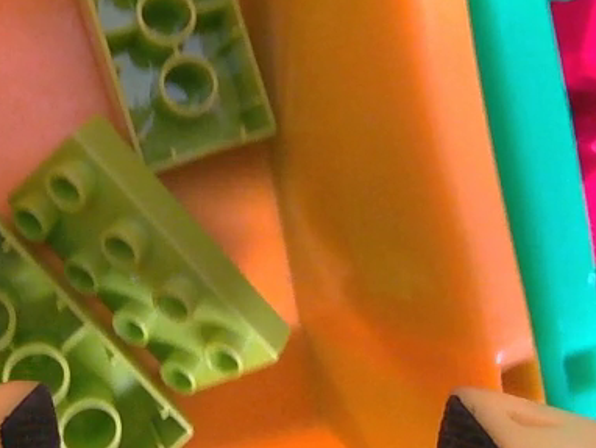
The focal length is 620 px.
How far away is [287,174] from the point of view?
152 mm

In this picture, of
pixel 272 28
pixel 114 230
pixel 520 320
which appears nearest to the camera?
pixel 520 320

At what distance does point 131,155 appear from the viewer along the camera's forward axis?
0.123m

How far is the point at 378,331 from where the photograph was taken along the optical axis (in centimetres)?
12.7

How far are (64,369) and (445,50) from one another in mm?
95

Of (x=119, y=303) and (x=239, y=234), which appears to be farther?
(x=239, y=234)

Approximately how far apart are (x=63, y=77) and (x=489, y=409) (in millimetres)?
116

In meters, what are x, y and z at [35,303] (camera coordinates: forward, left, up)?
(0.124, 0.055, -0.017)

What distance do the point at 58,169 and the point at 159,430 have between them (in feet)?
0.199

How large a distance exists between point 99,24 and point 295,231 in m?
0.068

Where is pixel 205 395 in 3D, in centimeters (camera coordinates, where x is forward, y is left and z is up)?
(15.7, 2.4, -4.4)

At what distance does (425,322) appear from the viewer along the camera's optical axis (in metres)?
0.110

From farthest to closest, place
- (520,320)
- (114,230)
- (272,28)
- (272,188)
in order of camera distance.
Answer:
(272,188), (272,28), (114,230), (520,320)

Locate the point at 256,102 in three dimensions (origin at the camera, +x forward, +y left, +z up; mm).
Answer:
(137, 9, 27)

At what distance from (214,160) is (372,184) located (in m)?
0.054

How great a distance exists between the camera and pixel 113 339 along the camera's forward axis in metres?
0.132

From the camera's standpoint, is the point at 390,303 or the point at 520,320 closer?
the point at 520,320

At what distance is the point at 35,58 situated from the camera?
139mm

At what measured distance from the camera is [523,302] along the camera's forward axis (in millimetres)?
98

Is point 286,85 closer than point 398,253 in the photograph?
No

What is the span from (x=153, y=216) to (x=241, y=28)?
47 mm

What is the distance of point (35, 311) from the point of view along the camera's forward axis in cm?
12.4

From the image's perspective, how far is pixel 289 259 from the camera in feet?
0.534
